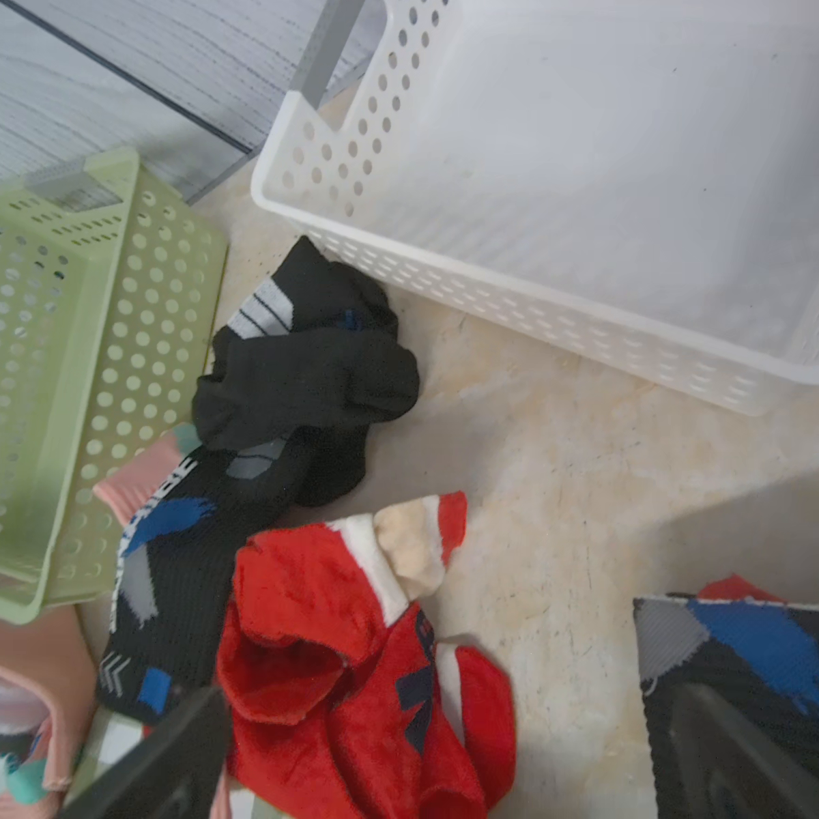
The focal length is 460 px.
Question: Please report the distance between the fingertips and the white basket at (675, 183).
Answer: 264mm

